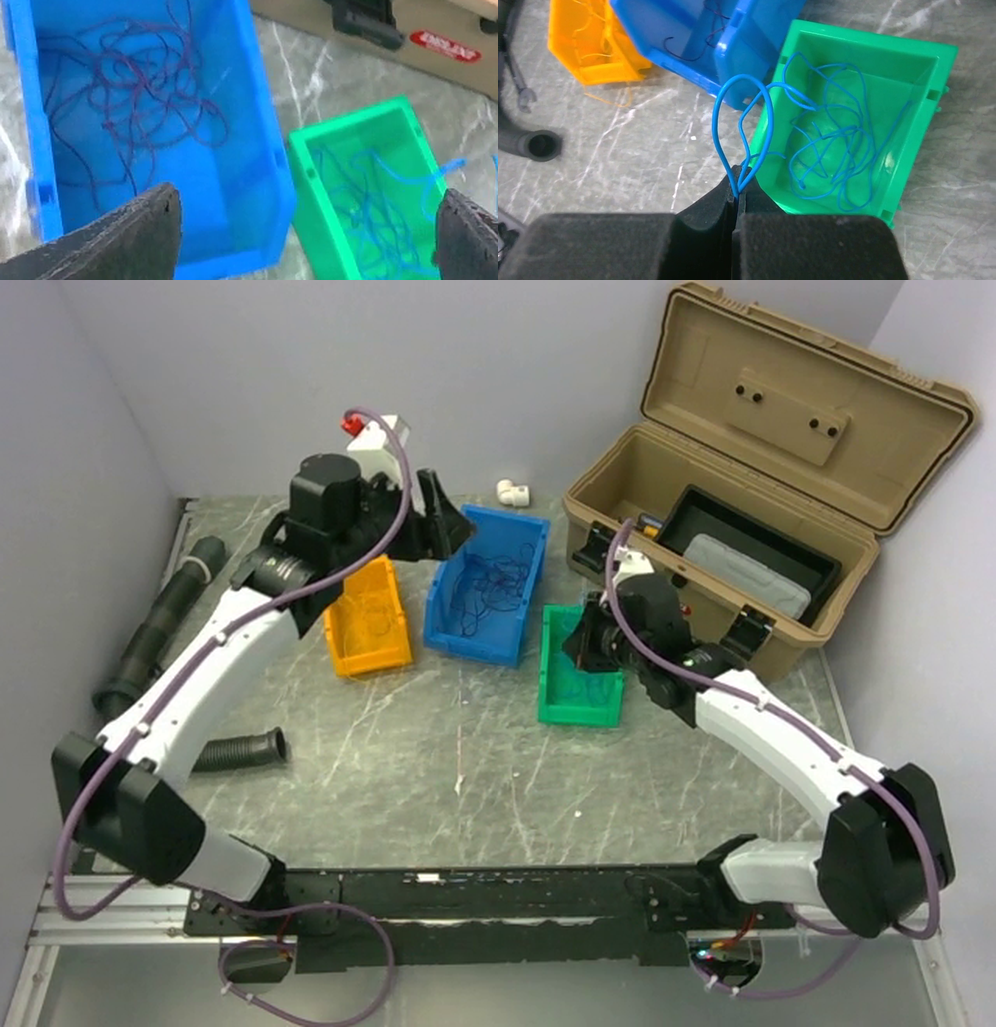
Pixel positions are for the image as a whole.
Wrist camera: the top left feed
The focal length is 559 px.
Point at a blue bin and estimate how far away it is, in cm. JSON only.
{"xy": [25, 50], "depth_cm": 32.3}
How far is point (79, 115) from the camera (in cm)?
42.9
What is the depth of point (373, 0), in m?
0.43
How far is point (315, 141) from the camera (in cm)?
45.1
